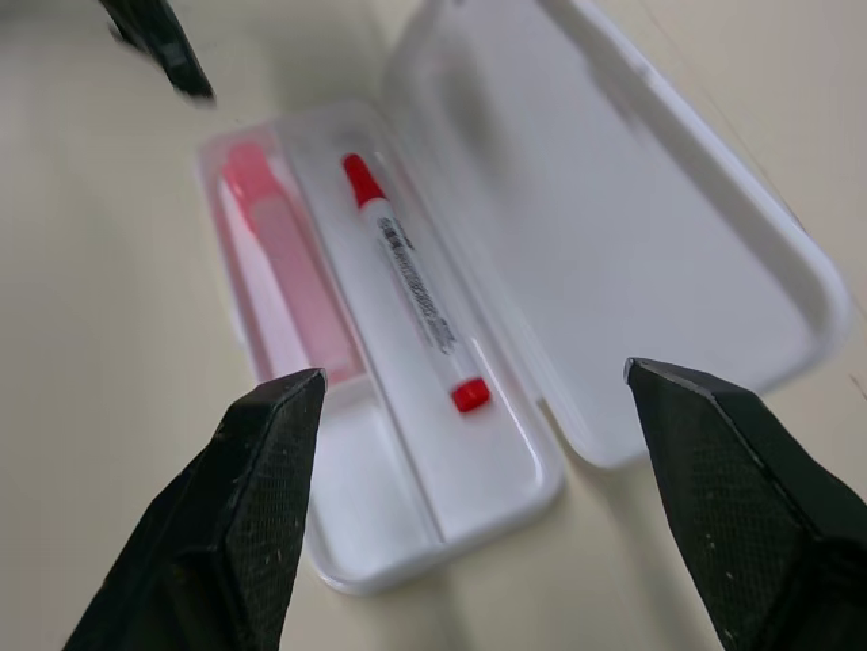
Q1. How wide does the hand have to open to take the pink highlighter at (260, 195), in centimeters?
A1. about 2.0 centimetres

